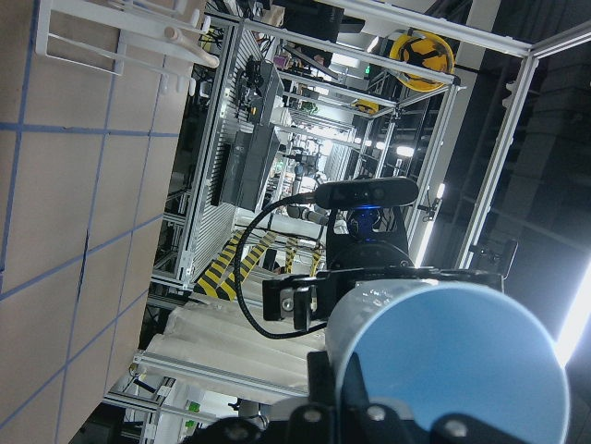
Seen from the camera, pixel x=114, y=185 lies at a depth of 76.2 cm.
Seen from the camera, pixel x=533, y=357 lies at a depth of 15.9 cm.
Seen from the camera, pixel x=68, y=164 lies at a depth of 60.7 cm.
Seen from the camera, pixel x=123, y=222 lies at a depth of 83.7 cm.
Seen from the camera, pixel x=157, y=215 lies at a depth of 98.7 cm.
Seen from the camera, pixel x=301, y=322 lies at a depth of 33.6 cm.
